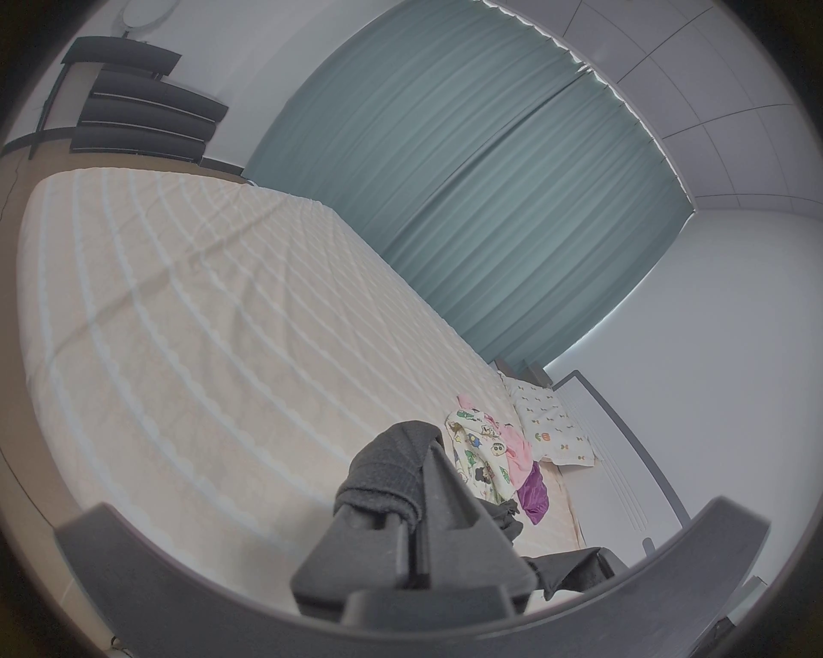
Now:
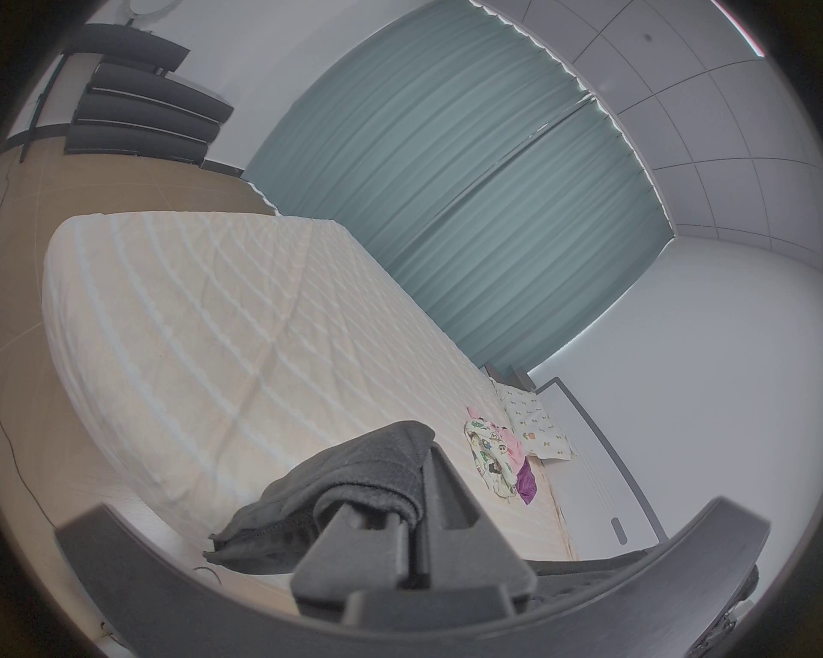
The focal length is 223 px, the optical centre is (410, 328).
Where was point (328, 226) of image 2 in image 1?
[310, 204]
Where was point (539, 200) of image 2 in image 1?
[543, 174]
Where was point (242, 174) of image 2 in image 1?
[242, 172]
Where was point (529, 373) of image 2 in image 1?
[545, 368]
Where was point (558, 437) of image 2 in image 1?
[578, 439]
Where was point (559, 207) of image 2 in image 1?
[566, 181]
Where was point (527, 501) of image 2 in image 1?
[536, 520]
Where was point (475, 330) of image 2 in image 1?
[482, 320]
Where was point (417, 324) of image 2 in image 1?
[404, 303]
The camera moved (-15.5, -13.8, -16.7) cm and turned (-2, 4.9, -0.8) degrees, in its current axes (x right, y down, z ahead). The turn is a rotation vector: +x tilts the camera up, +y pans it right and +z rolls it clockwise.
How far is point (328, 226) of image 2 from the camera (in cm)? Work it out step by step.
Same point in image 1: (310, 204)
Lens distortion: too large to triangulate
Depth ≈ 115.1 cm
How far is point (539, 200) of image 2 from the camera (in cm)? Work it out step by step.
Same point in image 1: (543, 174)
Lens distortion: too large to triangulate
Depth ≈ 147.8 cm
